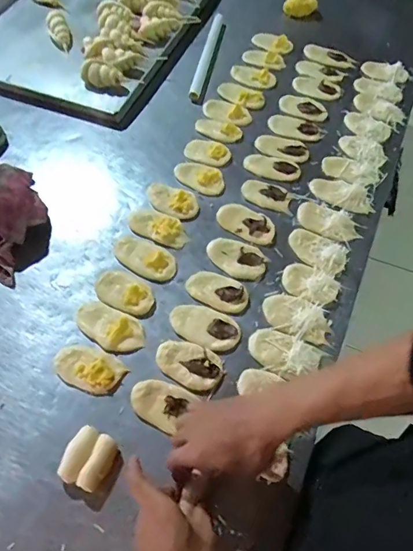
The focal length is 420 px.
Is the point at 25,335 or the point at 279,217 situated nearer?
the point at 25,335

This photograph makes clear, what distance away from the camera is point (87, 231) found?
67.7cm

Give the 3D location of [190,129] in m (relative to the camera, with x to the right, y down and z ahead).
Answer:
(-0.031, -0.277, 0.802)

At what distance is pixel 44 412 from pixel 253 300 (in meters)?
0.319

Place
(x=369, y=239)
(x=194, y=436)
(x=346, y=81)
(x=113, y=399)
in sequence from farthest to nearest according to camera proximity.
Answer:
(x=346, y=81)
(x=369, y=239)
(x=113, y=399)
(x=194, y=436)

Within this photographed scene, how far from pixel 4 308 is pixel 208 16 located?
863 millimetres

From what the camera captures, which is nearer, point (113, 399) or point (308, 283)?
point (113, 399)

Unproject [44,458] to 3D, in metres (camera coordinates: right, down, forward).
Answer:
(-0.195, 0.220, 0.506)

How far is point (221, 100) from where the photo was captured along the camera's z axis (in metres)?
0.844

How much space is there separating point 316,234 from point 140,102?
0.439m

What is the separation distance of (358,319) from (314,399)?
4.554 feet

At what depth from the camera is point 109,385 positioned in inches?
21.44

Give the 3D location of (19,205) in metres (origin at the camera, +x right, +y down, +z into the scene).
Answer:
(-0.279, -0.104, 0.631)

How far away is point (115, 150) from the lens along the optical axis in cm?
77.1

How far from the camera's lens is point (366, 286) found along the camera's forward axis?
167.7 cm

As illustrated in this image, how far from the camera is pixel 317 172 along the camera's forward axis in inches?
29.34

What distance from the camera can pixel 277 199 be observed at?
2.311 ft

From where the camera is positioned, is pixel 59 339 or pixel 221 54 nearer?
pixel 59 339

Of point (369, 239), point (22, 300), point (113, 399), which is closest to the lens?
point (113, 399)

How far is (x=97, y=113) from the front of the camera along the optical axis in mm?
811

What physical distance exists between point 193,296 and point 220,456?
263 millimetres

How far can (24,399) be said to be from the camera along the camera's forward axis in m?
0.546

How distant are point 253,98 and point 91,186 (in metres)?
0.373
